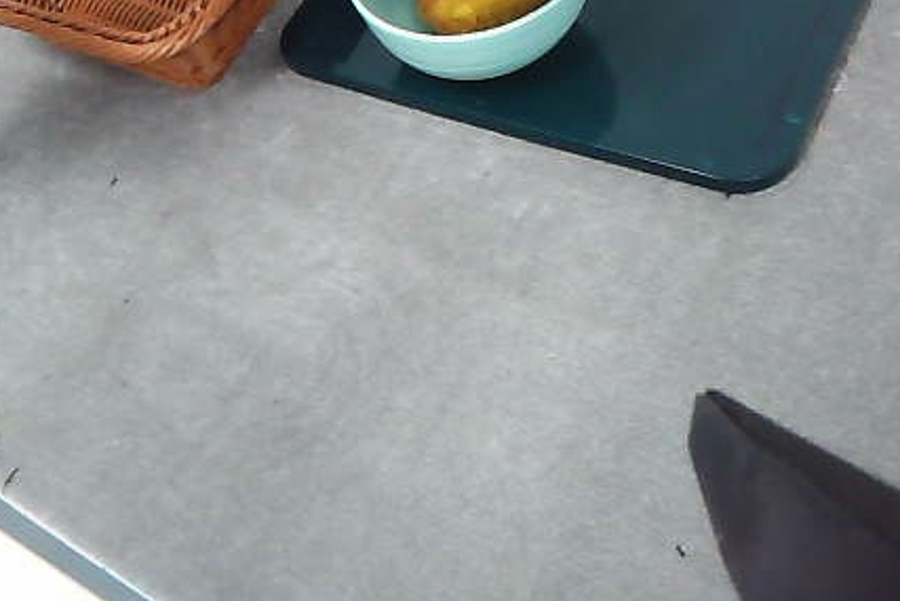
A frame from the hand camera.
[request] Would swinging the camera right bring the dark tray at [692, 72] closer to the middle of the image?
[reply] Yes.
[request] Suppose the image is mirrored so that its top and bottom trade places. Is the dark tray at [692, 72] then on the left or right side?
[reply] Right.
